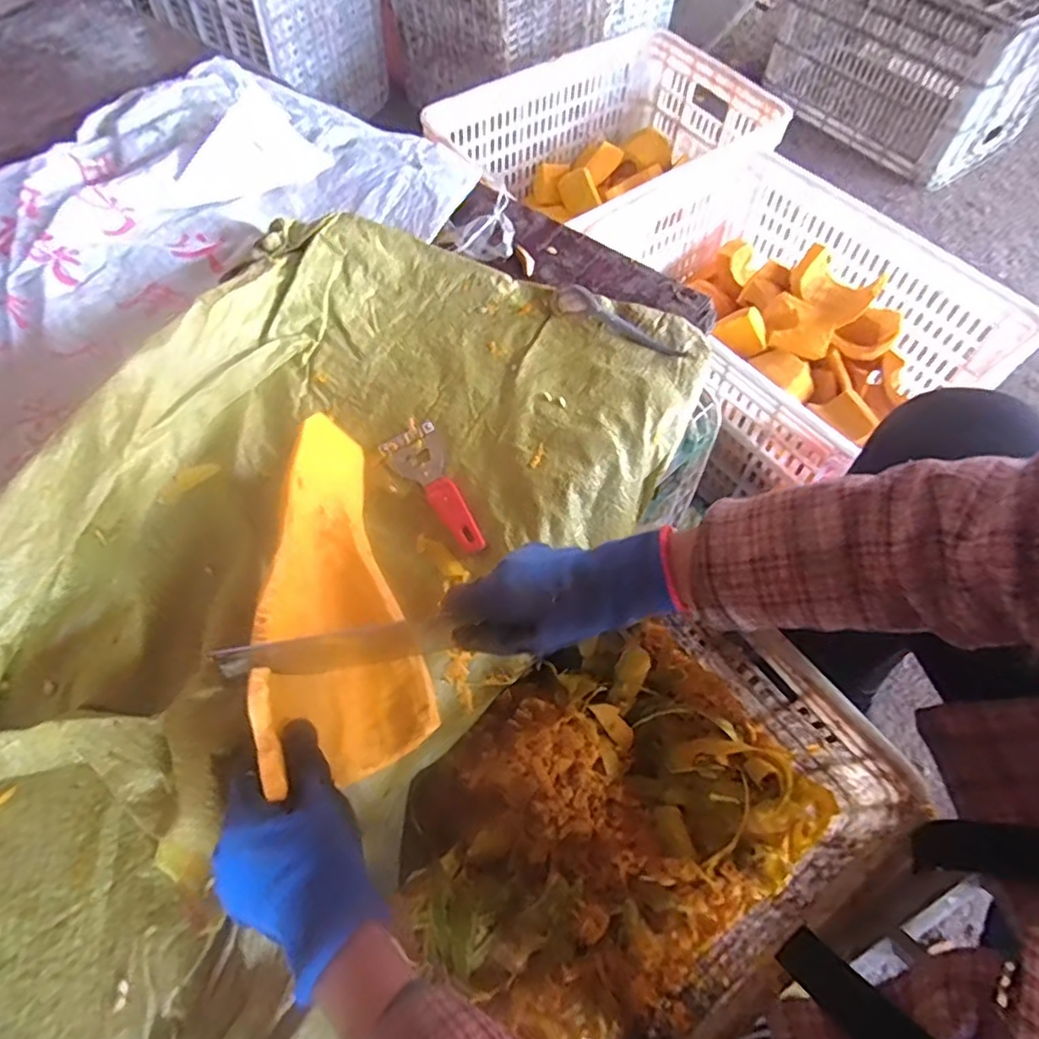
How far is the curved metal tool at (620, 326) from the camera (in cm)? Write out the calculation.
Edge pixels: (555, 295), (686, 351)
True size parallel to the image plane ≈ 15.7 cm
Size in pixels = √((686 − 555)² + (351 − 295)²) = 142 px
Focal length ≈ 610 px
Distance = focal length × true size / size in pixels = 610 × 15.7 / 142 = 67.4 cm
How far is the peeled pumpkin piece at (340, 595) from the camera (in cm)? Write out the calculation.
Edge pixels: (303, 422), (371, 776)
True size parallel to the image plane ≈ 29.5 cm
Size in pixels = √((371 − 303)² + (776 − 422)²) = 360 px
Distance = focal length × true size / size in pixels = 610 × 29.5 / 360 = 50.0 cm
